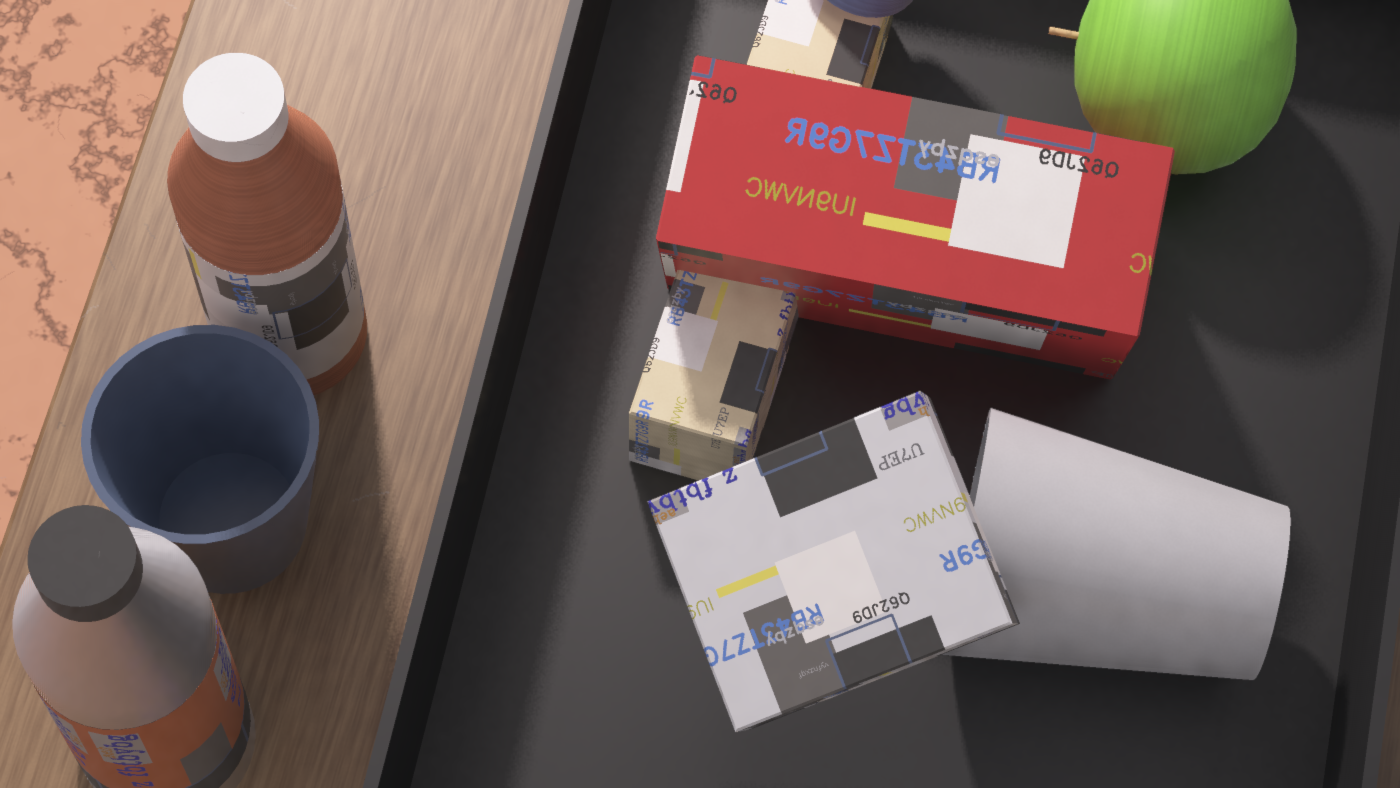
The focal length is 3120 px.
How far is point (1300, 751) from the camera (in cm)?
102.6
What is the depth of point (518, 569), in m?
1.045
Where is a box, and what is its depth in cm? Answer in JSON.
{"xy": [916, 215], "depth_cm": 100.0}
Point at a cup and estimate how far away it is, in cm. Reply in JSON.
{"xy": [207, 450], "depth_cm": 105.5}
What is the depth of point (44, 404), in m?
1.748
